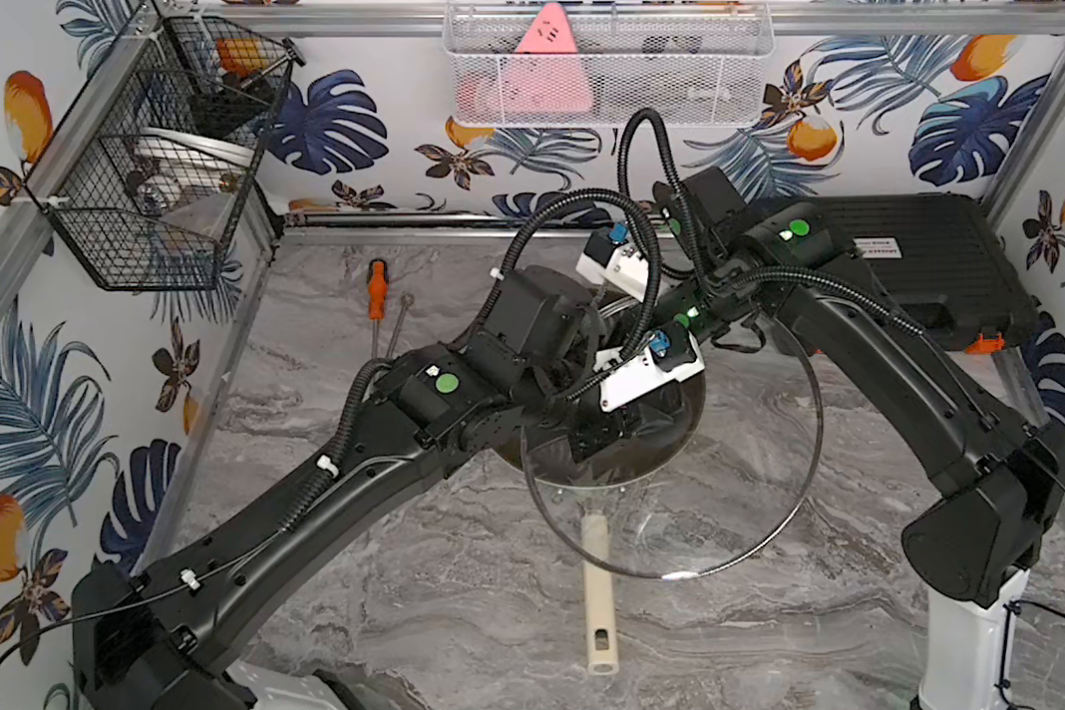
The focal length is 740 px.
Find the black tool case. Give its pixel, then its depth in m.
(940, 246), 1.134 m
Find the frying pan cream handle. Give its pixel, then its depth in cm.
(595, 532), 83.3 cm
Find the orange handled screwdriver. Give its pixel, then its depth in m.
(378, 286), 1.150 m
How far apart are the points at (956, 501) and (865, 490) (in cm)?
49.5
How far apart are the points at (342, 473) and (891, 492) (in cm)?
74.7
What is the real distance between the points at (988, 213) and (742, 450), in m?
0.587
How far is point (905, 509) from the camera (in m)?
0.943
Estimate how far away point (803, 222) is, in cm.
57.5
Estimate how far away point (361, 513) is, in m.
0.557
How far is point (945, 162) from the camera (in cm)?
116.5
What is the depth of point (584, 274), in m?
0.722
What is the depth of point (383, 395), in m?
0.508
